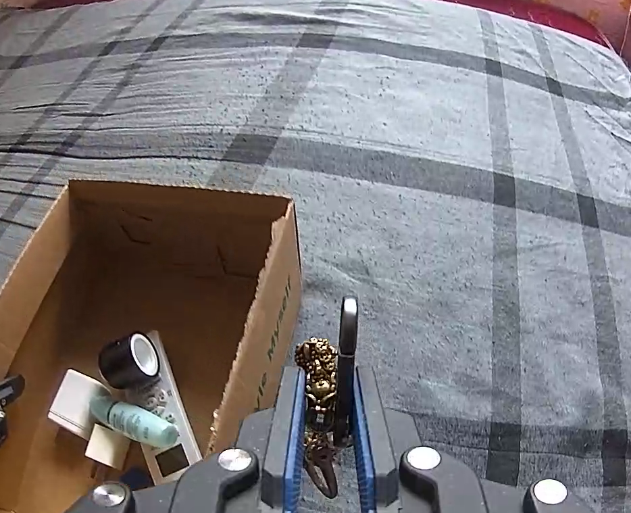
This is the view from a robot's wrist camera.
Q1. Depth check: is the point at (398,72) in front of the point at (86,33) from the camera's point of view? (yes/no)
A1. Yes

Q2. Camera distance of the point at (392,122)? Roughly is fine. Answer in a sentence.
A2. The estimated depth of the point at (392,122) from the camera is 0.53 m.

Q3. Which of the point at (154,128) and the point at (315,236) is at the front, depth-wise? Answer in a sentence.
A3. Of the two, the point at (154,128) and the point at (315,236), the one nearest the camera is the point at (315,236).

